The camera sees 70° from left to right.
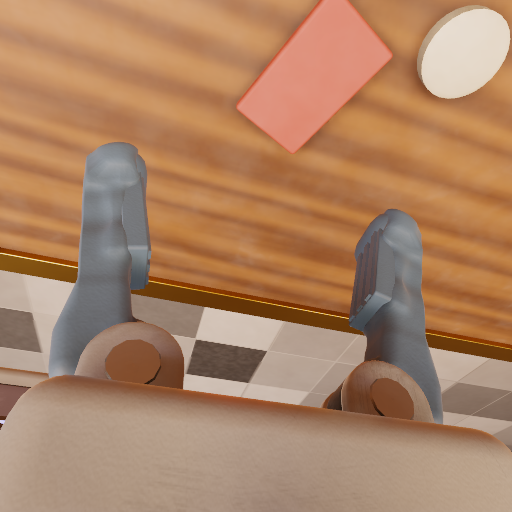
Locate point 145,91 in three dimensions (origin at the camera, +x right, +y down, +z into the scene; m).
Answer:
(-0.109, -0.162, 0.361)

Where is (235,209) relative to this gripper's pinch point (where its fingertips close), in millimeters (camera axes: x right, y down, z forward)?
(-27, -41, 340)

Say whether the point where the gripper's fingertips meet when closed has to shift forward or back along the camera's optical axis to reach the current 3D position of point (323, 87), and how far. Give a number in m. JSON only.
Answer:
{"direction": "forward", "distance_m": 0.221}

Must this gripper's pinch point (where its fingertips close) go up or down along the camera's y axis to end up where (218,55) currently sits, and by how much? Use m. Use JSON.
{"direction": "up", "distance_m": 0.167}

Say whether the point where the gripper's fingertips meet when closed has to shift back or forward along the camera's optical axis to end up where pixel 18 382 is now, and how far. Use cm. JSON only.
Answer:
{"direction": "forward", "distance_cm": 15.6}

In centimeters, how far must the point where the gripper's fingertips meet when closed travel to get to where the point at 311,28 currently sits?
26.1

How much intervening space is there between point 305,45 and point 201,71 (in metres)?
0.099

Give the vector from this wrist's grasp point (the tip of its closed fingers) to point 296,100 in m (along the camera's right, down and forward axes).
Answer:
(0.037, -0.132, 0.230)

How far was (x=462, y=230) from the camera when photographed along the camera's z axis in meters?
0.480

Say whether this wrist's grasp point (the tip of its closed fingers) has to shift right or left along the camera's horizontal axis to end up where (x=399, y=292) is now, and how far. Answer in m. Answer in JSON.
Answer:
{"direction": "right", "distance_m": 0.036}

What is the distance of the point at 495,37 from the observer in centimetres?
30.9

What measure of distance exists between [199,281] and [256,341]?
1.933 meters

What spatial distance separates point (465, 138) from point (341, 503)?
0.436 m

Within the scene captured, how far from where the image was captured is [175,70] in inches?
13.67

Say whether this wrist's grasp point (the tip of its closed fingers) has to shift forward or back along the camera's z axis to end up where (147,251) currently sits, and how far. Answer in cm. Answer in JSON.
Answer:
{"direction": "back", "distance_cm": 3.6}

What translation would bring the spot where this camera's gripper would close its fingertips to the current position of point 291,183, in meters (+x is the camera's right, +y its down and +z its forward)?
(0.041, -0.069, 0.312)

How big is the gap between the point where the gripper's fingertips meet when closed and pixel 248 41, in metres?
0.271

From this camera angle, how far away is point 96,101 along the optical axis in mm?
369

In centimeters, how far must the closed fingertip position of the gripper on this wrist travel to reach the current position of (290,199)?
33.5

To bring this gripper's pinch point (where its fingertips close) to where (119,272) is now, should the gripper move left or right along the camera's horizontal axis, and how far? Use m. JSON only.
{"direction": "left", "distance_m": 0.031}
